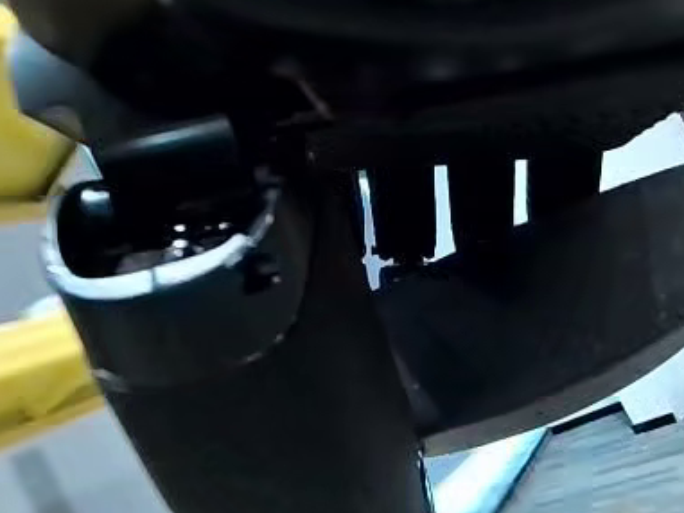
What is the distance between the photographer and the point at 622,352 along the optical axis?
0.086m

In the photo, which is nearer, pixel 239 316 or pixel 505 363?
pixel 239 316

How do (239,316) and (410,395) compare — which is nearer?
(239,316)

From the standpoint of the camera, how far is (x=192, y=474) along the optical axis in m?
0.068

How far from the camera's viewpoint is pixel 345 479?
0.068 meters

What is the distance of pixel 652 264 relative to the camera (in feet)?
0.311

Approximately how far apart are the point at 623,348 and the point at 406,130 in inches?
2.21

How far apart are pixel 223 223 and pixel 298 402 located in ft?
0.074

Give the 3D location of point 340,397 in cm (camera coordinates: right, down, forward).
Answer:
(0.0, 1.7, 6.6)

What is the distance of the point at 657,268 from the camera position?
9.4cm

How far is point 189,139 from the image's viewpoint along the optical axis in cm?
5.9

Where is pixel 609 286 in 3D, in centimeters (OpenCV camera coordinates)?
(4.9, 0.5, 9.2)

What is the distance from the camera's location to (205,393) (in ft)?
0.207

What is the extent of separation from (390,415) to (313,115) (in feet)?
0.127

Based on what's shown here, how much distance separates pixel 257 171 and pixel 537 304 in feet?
0.181

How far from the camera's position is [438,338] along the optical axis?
8.6cm

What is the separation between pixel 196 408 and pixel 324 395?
0.047ft

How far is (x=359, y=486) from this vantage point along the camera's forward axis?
6.9 centimetres

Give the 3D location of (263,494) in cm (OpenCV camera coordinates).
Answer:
(-1.0, 3.0, 6.9)

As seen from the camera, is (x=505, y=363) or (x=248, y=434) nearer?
(x=248, y=434)

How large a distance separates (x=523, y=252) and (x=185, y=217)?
60 mm
